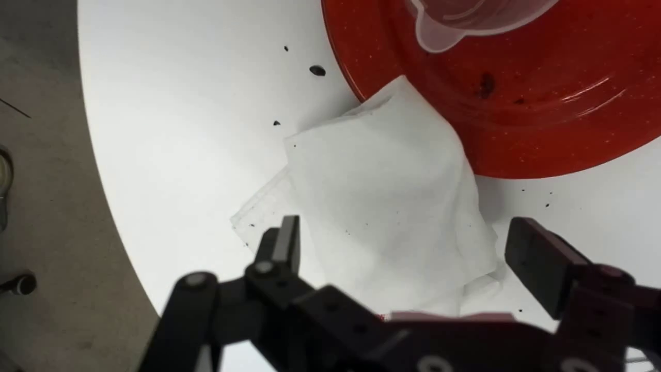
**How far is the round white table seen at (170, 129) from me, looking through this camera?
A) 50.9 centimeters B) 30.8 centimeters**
B)

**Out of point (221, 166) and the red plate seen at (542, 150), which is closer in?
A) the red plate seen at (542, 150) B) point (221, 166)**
A)

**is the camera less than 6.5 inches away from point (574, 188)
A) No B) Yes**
A)

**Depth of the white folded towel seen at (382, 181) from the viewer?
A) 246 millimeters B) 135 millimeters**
A)

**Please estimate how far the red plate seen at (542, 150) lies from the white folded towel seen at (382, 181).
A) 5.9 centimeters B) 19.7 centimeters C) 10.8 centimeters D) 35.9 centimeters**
C)

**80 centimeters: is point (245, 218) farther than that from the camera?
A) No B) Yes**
A)

